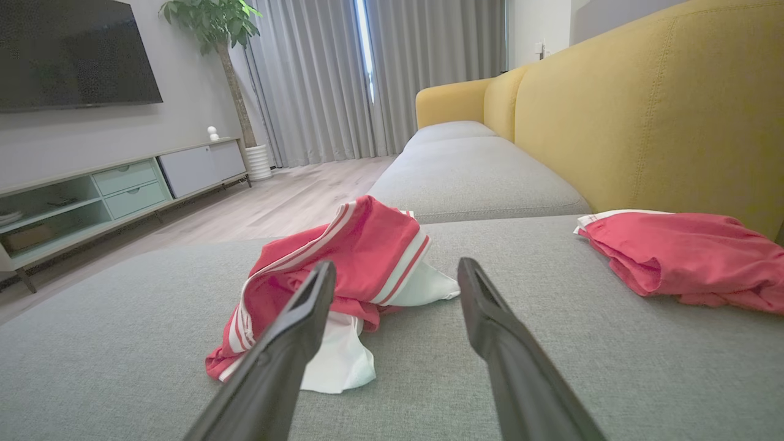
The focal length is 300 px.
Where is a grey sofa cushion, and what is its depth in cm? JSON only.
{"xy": [467, 178], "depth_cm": 77.1}
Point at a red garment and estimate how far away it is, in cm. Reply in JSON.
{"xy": [693, 256], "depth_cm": 25.8}
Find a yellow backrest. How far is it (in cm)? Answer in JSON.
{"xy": [649, 108], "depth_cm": 50.3}
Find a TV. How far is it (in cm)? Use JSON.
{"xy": [75, 63], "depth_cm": 180.8}
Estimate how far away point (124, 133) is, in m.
2.204
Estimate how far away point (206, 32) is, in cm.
270.9
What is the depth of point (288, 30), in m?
3.398
